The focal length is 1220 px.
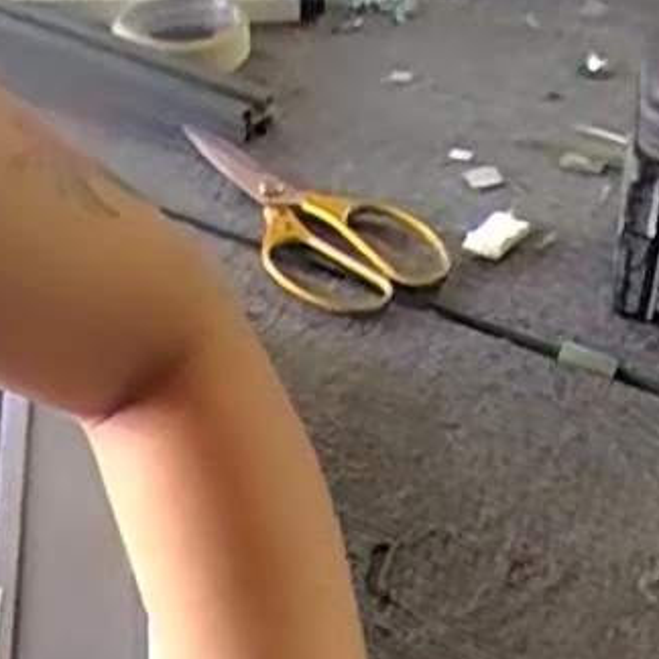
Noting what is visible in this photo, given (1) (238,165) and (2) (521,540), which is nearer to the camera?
(2) (521,540)

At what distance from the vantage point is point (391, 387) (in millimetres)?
569

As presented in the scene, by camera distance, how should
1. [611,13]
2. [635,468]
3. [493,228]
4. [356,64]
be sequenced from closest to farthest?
[635,468], [493,228], [356,64], [611,13]

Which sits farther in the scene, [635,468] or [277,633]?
[635,468]

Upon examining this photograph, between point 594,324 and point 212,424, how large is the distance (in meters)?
0.280

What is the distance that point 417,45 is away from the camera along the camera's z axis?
2.881 feet

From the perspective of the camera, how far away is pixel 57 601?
43.8 cm

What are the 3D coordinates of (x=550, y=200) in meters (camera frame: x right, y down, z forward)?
(0.127, -0.074, 0.706)

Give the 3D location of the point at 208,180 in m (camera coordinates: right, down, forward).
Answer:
(-0.070, -0.086, 0.710)

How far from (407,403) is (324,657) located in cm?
21.3

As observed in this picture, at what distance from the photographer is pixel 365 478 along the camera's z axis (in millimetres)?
522

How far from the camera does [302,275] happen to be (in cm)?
64.1

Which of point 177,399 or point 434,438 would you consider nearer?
point 177,399

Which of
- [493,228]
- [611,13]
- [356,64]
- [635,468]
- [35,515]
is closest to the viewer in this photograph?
[35,515]

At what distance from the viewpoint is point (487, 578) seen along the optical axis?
0.476m

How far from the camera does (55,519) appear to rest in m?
0.468

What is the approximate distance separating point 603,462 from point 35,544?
0.244m

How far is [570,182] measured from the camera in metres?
0.718

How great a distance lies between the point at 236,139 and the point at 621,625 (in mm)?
402

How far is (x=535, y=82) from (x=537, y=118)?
0.046 metres

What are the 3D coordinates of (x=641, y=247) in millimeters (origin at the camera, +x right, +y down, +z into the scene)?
(146, -38, 576)

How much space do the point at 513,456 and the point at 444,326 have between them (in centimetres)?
9.6

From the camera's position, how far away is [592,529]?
19.55 inches
